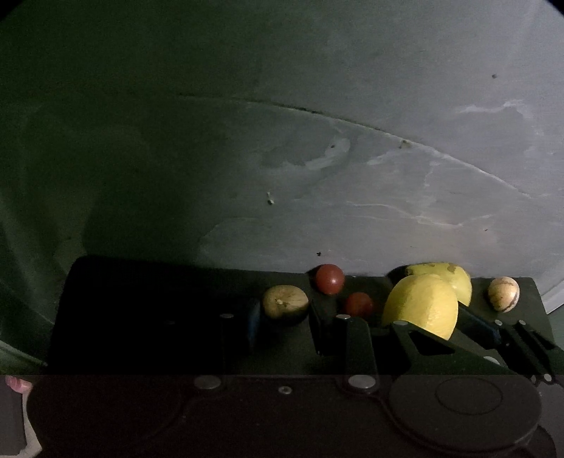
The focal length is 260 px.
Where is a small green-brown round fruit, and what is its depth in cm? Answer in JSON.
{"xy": [284, 302], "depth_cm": 15.1}
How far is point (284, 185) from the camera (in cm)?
15.0
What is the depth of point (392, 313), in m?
0.159
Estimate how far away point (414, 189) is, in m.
0.157
